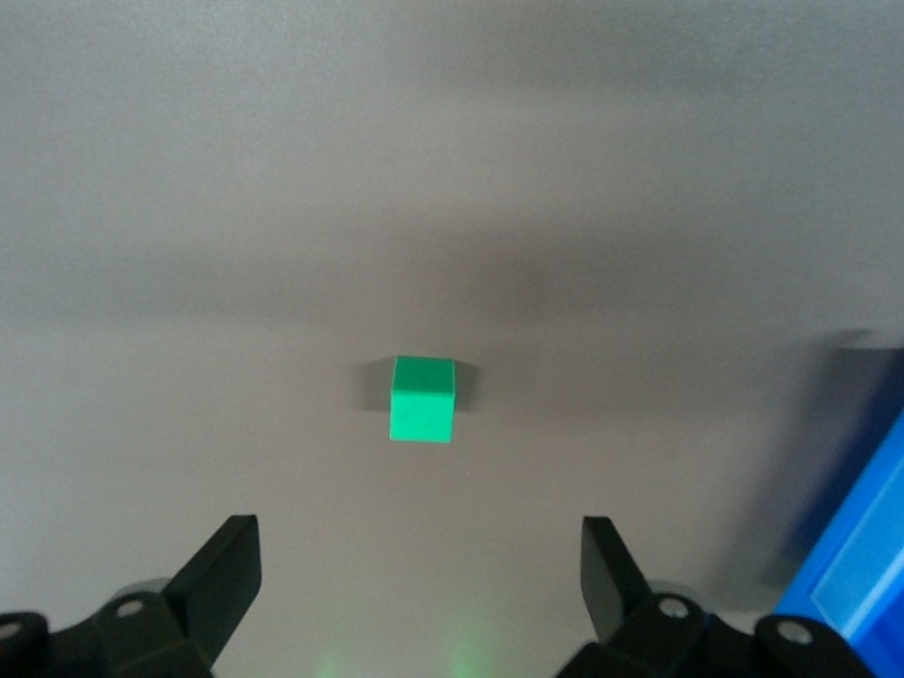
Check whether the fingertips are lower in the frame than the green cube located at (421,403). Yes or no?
yes
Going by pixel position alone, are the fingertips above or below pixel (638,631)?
above
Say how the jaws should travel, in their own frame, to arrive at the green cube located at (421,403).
left by 0.8 centimeters, then up by 2.1 centimeters, then forward by 12.4 centimeters
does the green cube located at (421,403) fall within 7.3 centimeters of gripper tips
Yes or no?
no
